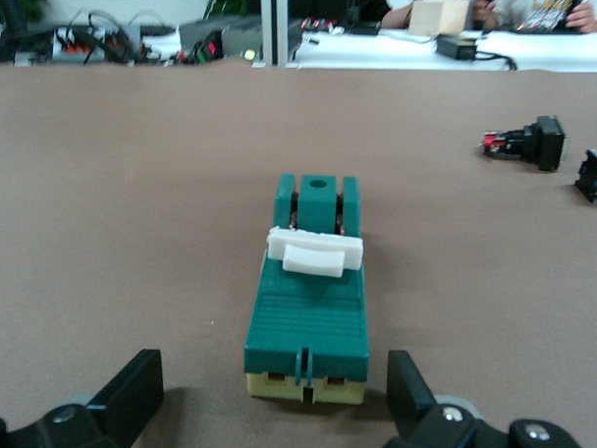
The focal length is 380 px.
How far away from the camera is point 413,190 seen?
0.291 m

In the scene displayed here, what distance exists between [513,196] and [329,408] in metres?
0.226

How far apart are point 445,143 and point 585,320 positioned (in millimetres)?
231

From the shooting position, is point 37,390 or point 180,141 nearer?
point 37,390

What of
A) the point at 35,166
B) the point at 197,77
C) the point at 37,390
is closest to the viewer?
the point at 37,390

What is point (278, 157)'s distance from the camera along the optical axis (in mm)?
339

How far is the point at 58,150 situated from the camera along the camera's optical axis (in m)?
0.350

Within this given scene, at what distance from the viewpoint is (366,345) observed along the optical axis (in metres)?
0.130

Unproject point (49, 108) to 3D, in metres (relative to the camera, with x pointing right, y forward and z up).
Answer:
(-0.301, 0.458, 0.139)

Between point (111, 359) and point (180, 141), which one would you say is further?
point (180, 141)

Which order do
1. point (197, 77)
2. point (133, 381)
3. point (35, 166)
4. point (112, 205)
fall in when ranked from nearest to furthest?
point (133, 381) → point (112, 205) → point (35, 166) → point (197, 77)

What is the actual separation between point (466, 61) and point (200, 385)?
876 mm

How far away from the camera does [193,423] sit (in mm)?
136

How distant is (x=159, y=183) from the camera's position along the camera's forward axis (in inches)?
11.66

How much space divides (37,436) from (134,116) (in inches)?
15.62

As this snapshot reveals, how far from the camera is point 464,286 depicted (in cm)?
19.9

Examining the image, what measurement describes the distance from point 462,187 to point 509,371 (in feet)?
0.564

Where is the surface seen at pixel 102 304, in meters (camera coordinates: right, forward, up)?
(-0.097, 0.187, -0.040)

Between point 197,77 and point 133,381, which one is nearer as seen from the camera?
point 133,381

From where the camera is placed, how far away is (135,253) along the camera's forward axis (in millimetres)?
221

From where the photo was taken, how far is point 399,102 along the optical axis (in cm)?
49.2

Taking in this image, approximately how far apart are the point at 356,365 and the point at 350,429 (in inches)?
1.03

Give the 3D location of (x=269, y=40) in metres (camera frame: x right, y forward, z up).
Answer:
(-0.049, 0.640, 0.308)
